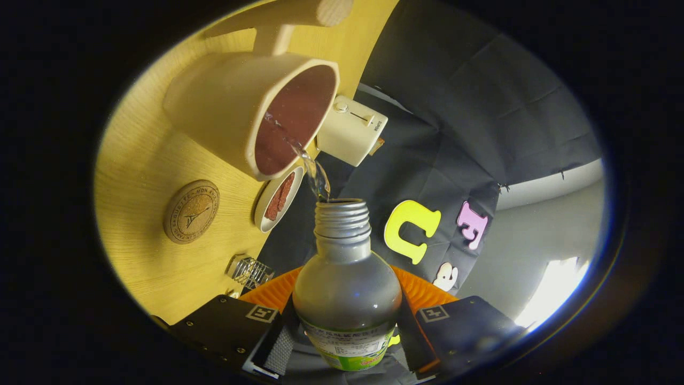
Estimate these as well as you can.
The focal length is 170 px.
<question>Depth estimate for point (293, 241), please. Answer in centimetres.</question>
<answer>It's roughly 69.5 centimeters from the lens.</answer>
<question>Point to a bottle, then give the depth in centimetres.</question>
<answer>(346, 289), 7.6 centimeters</answer>
